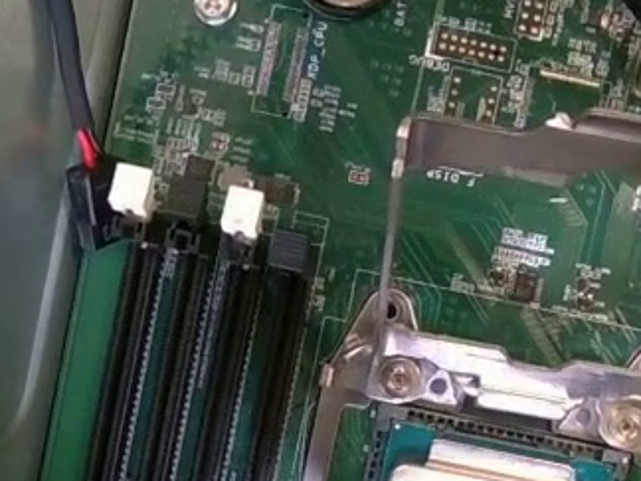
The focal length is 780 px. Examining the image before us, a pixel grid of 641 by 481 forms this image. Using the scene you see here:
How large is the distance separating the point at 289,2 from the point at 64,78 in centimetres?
4.7

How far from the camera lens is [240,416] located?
0.160 meters

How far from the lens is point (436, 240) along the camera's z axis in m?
0.160

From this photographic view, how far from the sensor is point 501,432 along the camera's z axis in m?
0.152

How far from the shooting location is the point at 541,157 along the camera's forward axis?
10.3 cm

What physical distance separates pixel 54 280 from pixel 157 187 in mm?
27

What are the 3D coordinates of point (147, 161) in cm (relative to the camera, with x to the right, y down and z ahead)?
(-3.5, -1.6, 16.7)

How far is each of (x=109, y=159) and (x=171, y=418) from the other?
0.052 m

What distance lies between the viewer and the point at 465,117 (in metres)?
0.161

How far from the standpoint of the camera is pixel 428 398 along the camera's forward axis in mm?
152

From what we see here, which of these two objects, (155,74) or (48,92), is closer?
(48,92)

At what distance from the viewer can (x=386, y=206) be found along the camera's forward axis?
16.1 cm

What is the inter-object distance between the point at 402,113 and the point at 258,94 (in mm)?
30

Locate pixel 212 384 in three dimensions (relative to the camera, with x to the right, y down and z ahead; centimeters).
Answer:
(-2.2, 2.9, 15.9)

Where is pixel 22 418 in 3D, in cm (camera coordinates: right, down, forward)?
(-5.9, 3.5, 15.8)

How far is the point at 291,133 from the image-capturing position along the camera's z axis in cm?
16.4

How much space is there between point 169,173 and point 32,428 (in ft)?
0.193

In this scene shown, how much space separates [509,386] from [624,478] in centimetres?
3.2

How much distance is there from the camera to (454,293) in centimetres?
15.9
